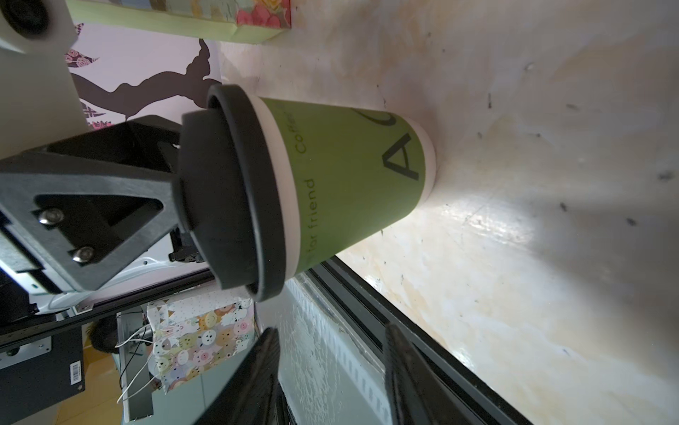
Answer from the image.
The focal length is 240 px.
Query: Are the gripper and the cup near x=345, y=176 aligned to within 1.3 in? Yes or no?
Result: No
Query: how far forward must the claw go to be level with the cup near x=345, y=176
Use inches.
Result: 1.2
